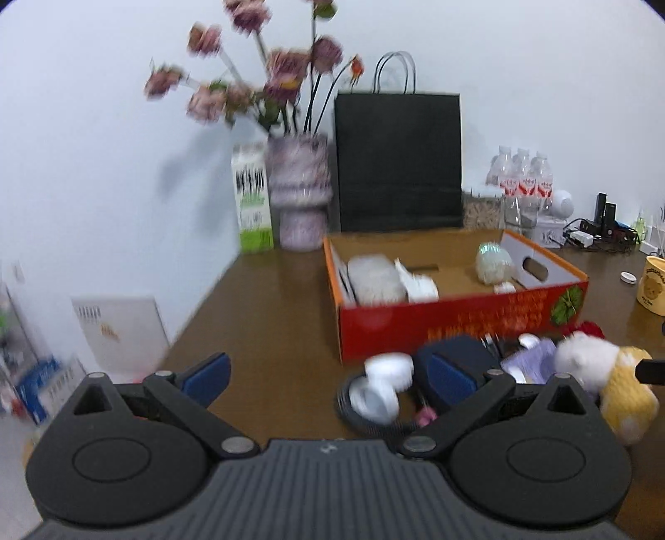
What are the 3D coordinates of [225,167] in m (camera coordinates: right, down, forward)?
(-0.257, -0.273, 0.700)

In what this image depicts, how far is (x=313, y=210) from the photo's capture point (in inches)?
24.87

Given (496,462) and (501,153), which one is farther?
(501,153)

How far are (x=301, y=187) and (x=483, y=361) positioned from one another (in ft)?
1.556

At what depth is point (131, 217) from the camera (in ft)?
2.465

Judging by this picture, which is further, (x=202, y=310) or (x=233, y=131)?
(x=233, y=131)

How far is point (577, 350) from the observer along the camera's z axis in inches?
8.59

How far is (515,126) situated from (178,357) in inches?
34.32

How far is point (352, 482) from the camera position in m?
0.048

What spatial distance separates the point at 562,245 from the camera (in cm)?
60.9

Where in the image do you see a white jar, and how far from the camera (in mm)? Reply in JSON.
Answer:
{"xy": [380, 391], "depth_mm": 227}

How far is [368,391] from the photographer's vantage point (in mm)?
233

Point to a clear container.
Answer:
(373, 278)

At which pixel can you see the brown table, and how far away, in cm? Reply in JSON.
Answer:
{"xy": [266, 316], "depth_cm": 41.6}

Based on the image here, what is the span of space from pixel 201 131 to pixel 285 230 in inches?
13.58

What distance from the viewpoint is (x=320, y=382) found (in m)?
0.293

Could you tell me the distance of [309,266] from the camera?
22.62 inches

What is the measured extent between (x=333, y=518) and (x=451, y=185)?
25.48 inches

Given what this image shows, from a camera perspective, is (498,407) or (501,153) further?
(501,153)

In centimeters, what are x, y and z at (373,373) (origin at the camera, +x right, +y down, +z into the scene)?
(3.6, 7.9, 24.8)
